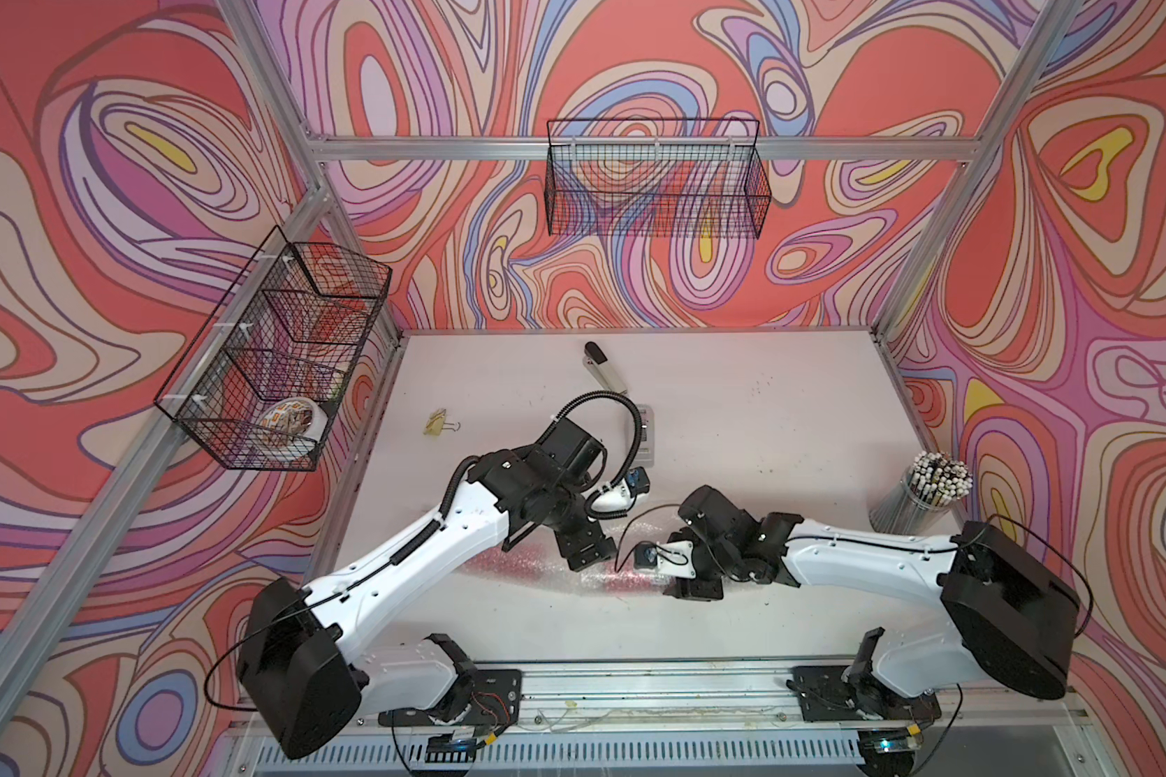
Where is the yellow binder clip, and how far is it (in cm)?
(434, 426), 103.5 cm
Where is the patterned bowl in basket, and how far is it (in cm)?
(295, 426), 73.3 cm
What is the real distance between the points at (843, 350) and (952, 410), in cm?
26.2
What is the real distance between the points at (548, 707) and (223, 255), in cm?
79.8
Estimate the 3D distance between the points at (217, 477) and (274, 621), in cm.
44.5
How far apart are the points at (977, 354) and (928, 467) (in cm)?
30.1
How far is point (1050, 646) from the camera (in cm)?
43.1
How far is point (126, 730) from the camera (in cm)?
57.8
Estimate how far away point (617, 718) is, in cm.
73.9
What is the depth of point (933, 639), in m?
0.55
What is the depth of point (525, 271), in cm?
114.5
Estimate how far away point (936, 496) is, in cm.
76.7
